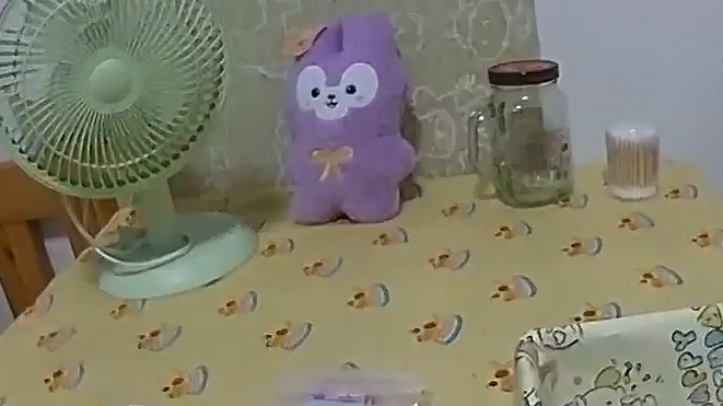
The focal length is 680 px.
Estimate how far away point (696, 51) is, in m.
0.756
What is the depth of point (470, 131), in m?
0.796
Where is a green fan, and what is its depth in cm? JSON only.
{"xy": [107, 50], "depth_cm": 47.5}
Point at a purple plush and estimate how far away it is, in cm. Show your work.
Pixel: (350, 154)
Opposite edges: (288, 119), (401, 117)
Span in the image = √((401 − 288)² + (119 − 117)²) = 113 px
Physical span ≈ 12.2 cm
Depth = focal length × physical span / span in the image = 680 × 12.2 / 113 = 73.4 cm
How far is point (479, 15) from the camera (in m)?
0.743
